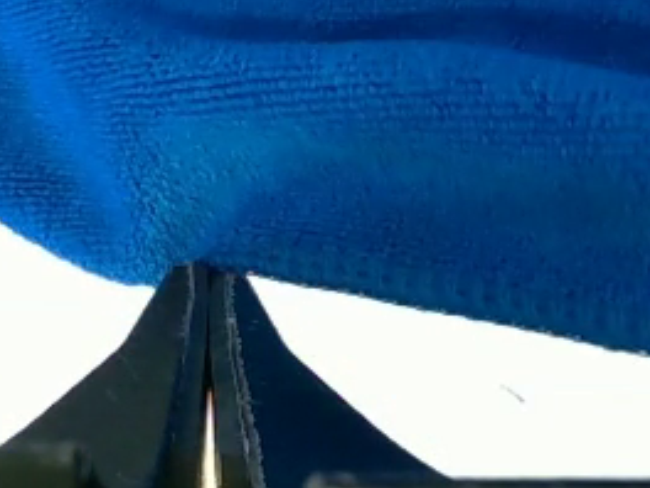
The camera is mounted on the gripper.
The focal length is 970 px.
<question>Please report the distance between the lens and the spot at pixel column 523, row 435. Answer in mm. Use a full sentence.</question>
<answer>The spot at pixel column 523, row 435 is at a depth of 191 millimetres.</answer>
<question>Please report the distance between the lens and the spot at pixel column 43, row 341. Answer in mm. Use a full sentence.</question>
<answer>The spot at pixel column 43, row 341 is at a depth of 253 millimetres.</answer>
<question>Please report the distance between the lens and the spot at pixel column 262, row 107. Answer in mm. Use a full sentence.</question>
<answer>The spot at pixel column 262, row 107 is at a depth of 137 millimetres.</answer>
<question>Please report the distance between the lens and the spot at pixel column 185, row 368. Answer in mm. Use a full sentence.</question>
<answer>The spot at pixel column 185, row 368 is at a depth of 102 millimetres.</answer>
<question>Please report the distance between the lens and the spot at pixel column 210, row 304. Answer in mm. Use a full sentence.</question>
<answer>The spot at pixel column 210, row 304 is at a depth of 126 millimetres.</answer>
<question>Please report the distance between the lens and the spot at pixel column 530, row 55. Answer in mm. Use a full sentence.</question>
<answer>The spot at pixel column 530, row 55 is at a depth of 123 millimetres.</answer>
